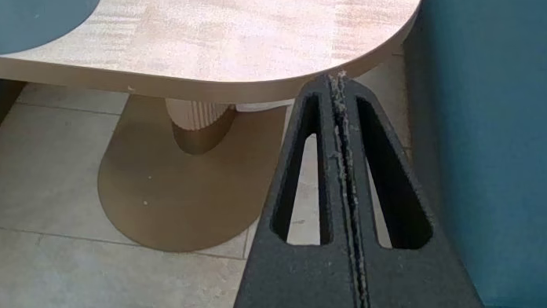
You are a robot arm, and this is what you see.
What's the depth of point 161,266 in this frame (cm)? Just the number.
100.1

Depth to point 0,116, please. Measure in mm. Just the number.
1175

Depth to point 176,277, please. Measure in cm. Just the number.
98.7

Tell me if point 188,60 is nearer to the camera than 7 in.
No.

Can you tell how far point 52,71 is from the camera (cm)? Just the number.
32.6

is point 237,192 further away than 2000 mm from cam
No.

